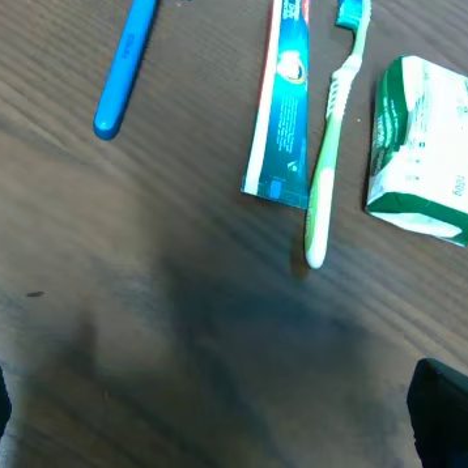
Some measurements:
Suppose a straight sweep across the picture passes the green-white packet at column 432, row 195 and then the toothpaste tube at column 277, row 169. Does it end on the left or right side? Left
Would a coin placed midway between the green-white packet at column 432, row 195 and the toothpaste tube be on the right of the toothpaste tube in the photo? Yes
